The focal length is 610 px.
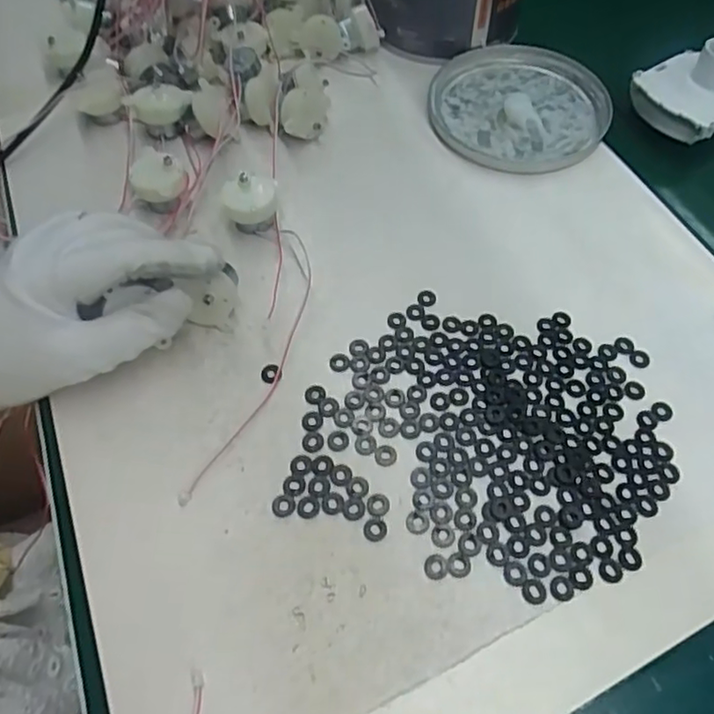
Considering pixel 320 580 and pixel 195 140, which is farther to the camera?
pixel 195 140

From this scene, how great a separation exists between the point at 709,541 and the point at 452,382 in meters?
0.14

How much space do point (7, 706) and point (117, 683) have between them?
0.176ft

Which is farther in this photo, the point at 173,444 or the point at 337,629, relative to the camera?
the point at 173,444

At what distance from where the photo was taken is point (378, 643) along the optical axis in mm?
266

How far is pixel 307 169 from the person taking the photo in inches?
16.51

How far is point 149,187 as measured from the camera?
373mm

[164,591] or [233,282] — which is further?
[233,282]

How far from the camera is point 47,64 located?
451mm

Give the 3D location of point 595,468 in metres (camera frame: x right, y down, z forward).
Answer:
(0.118, 0.054, 0.298)

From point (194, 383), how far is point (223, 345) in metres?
0.03

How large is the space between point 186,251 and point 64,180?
0.561ft

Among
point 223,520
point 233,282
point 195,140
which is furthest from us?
point 195,140

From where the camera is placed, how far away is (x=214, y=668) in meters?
0.26

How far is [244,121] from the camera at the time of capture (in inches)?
16.54

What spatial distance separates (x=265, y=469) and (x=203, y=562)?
4.8cm

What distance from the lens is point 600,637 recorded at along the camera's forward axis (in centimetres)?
26.2

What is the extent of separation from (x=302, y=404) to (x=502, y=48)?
330mm

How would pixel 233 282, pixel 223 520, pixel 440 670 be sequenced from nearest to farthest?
pixel 440 670, pixel 223 520, pixel 233 282

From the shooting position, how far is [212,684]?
26.1 cm

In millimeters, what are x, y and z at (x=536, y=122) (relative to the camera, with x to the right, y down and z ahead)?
(130, -169, 423)

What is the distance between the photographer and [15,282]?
0.30 meters

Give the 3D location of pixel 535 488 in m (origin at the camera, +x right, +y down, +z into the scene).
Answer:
(0.087, 0.063, 0.296)
